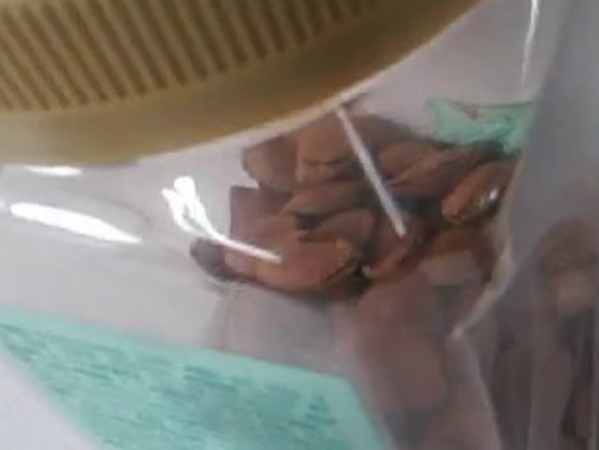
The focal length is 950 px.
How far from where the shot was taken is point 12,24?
7.3 cm

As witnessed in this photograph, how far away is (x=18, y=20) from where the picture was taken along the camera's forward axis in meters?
0.07

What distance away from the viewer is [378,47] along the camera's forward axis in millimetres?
77

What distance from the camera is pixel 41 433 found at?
0.25 m

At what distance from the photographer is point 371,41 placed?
7.7 cm

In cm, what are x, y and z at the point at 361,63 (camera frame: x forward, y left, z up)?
(7.8, -0.5, 1.3)

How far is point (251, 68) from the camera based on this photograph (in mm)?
75

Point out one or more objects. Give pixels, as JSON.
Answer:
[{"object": "jar", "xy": [344, 340]}]

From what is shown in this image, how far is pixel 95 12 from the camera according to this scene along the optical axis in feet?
0.23

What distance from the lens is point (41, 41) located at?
74 mm

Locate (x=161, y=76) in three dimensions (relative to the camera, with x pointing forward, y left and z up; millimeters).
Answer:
(75, 10, 11)
